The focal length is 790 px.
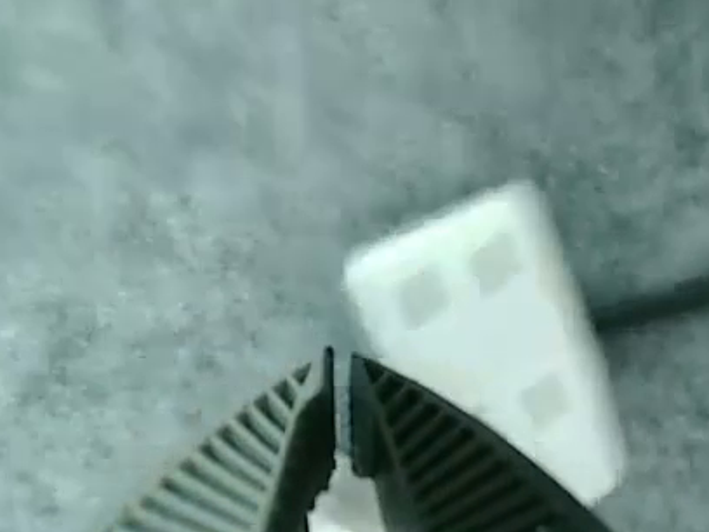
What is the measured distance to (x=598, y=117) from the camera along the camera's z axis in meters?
0.144

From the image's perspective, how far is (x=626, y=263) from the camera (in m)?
0.151

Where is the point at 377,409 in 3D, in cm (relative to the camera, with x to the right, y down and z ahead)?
(0.3, 2.0, 11.2)

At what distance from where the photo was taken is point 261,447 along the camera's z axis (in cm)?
10.4

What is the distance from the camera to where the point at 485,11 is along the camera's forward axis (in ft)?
0.457

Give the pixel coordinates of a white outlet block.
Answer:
(483, 336)

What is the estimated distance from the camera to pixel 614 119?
144mm

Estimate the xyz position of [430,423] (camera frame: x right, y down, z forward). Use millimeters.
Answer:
(10, 22, 108)

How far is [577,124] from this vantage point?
0.144 metres

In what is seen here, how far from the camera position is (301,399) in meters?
0.112

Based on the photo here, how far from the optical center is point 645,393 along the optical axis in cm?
15.7
